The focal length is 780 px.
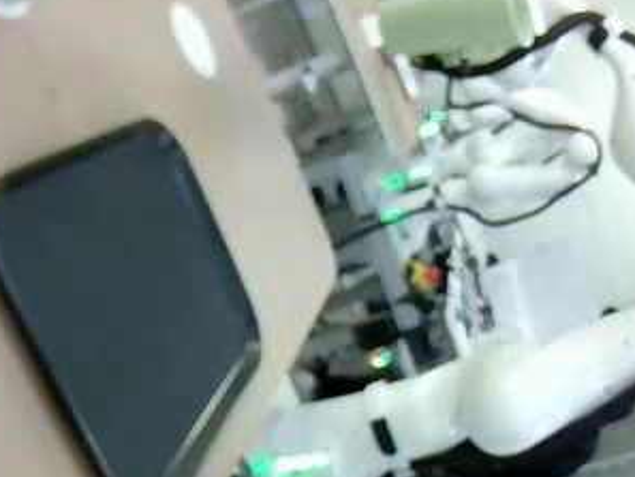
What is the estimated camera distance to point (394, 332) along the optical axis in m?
2.599

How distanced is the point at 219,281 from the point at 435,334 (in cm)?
188.8

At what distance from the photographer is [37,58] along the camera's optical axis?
0.589 meters

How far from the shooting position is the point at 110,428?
511 millimetres

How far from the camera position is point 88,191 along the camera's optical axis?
0.590 meters

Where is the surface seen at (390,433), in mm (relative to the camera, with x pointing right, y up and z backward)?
(101, -259, -1033)

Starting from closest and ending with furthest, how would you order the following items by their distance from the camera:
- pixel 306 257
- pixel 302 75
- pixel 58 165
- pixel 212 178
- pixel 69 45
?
pixel 58 165
pixel 69 45
pixel 212 178
pixel 306 257
pixel 302 75

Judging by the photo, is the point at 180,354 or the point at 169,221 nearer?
the point at 180,354

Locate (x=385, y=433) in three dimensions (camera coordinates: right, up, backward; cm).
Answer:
(9.6, -26.1, -104.0)

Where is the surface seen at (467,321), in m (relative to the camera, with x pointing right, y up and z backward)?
(0.526, -0.281, -2.700)

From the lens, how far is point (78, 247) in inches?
21.71

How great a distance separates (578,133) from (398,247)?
0.673 meters

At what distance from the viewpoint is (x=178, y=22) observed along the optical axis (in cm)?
91.5

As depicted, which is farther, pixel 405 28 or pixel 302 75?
pixel 302 75

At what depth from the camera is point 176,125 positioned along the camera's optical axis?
798 millimetres

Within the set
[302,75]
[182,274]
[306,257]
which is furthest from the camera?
[302,75]

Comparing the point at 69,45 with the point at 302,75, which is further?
the point at 302,75

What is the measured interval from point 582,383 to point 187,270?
535mm

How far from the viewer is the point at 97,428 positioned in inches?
19.58

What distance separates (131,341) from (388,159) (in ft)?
7.757

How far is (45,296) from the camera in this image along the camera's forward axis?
498mm

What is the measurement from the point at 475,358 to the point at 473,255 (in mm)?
2021

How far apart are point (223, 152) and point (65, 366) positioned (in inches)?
17.81
